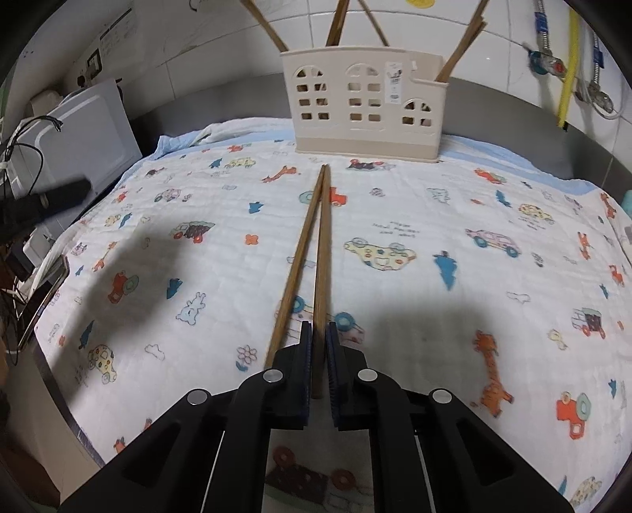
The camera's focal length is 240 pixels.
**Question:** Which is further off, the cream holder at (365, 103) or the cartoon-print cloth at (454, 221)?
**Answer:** The cream holder.

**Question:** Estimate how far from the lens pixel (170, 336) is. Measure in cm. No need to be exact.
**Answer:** 14cm.

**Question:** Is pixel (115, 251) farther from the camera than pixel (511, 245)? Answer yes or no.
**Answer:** Yes.

